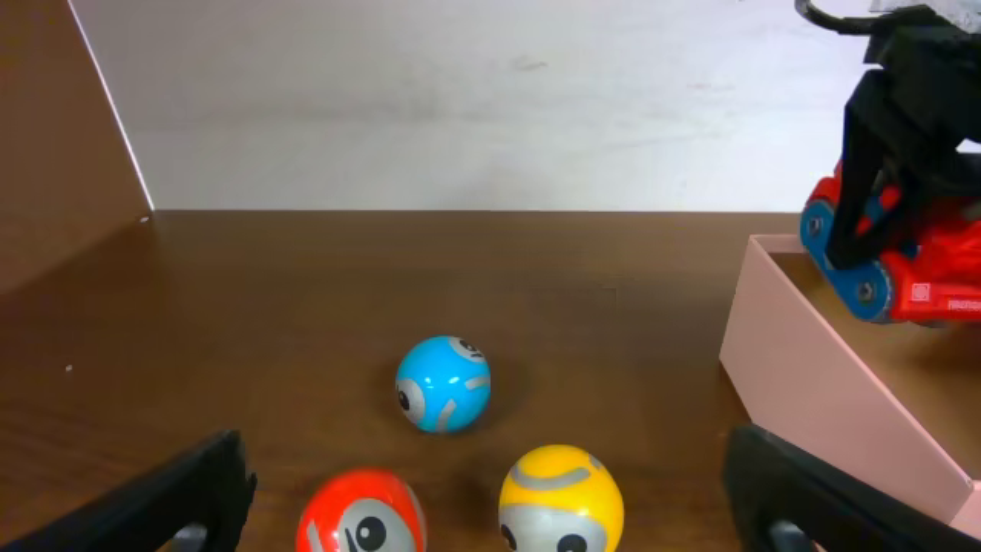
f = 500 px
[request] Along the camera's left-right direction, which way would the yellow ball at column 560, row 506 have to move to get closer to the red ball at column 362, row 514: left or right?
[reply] left
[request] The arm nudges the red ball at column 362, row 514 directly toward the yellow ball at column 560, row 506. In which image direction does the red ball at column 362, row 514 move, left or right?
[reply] right
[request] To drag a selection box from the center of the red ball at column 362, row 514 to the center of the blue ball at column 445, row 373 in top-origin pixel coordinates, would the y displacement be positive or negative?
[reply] negative
